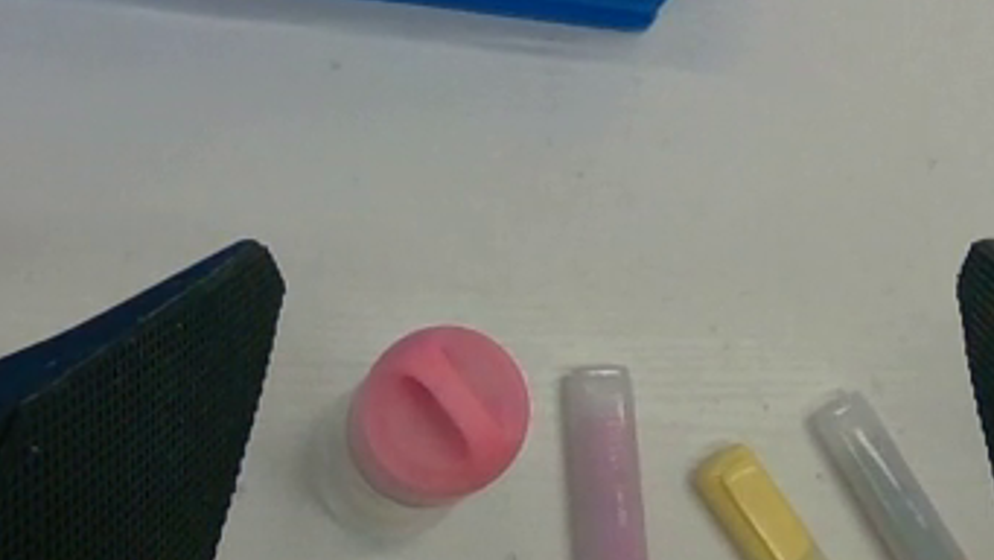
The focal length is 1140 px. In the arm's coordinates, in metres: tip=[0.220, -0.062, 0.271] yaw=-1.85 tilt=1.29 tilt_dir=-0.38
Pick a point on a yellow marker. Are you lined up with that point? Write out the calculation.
Yellow marker: pixel (738, 485)
Going straight down, the gripper lands at: (439, 469)
Offset right in the image ~ 0.123 m
Offset up in the image ~ 0.014 m
Image right, in the arm's axes = (cos(yaw), sin(yaw)) = (cos(-1.85), sin(-1.85)) = (-0.276, -0.961)
Image up, in the arm's axes = (-sin(yaw), cos(yaw)) = (0.961, -0.276)
Move = offset right * image right + offset up * image up = 0.123 * (-0.276, -0.961) + 0.014 * (0.961, -0.276) = (-0.020, -0.122) m
Goal = tip + move = (0.220, -0.062) + (-0.020, -0.122) = (0.200, -0.184) m
Distance to move = sqrt((-0.020)**2 + (-0.122)**2) = 0.124 m
Lined up (within 0.02 m)? 0.124 >= 0.02, so no
